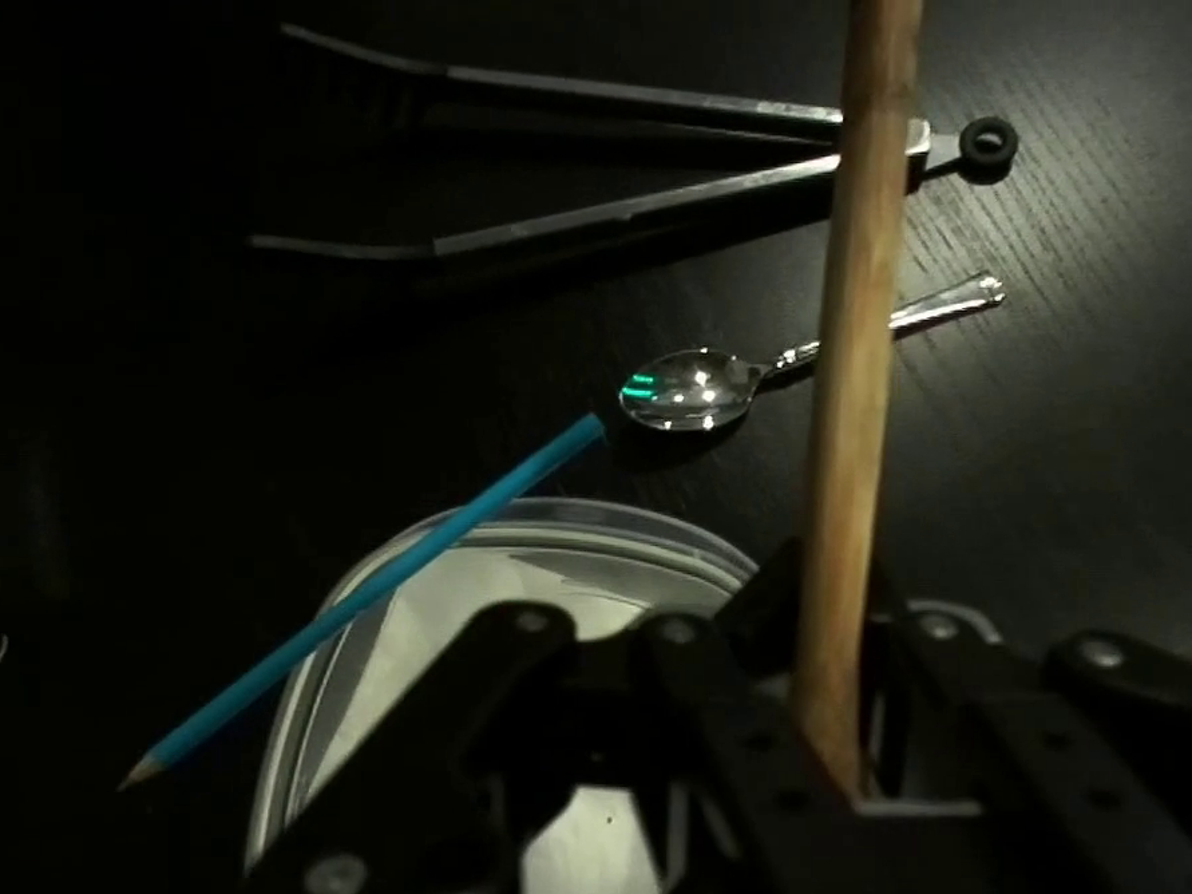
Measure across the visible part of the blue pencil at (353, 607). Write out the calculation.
True size ≈ 17.2 cm
Opposite edges: (120, 787), (597, 420)
Size in pixels = √((597 - 120)² + (787 - 420)²) = 602 px
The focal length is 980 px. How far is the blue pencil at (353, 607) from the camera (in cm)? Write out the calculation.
Distance from the camera = focal length · true size / size in pixels = 980 · 17.2 / 602 = 28.0 cm
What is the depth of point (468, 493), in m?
0.401
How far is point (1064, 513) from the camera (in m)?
0.363
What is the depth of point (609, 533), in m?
0.304
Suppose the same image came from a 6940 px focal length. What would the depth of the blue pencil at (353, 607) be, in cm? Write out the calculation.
Distance from the camera = focal length · true size / size in pixels = 6940 · 17.2 / 602 = 198.3 cm
